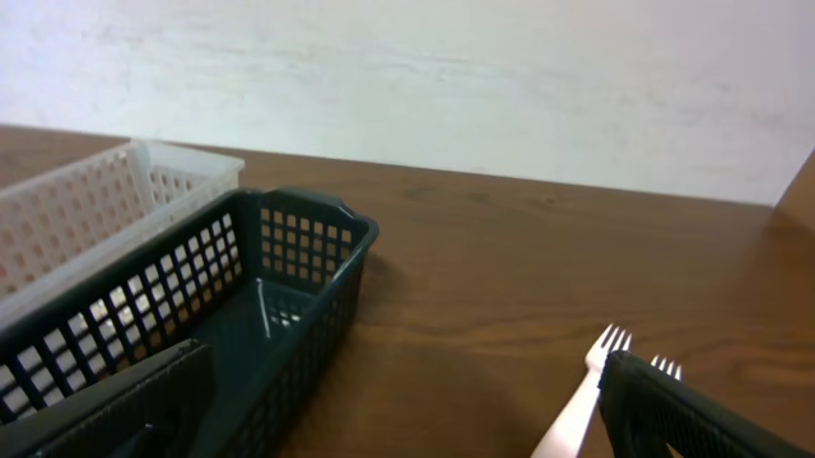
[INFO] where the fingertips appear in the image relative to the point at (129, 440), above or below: Above
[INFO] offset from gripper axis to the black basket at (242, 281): Left 13.9 cm, then down 11.8 cm
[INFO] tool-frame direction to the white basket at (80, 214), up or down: Down
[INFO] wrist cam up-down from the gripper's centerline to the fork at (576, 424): Down 16.3 cm
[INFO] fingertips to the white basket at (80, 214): 36.3 cm
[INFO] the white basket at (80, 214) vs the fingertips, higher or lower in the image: Higher
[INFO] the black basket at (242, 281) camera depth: 35.2 cm
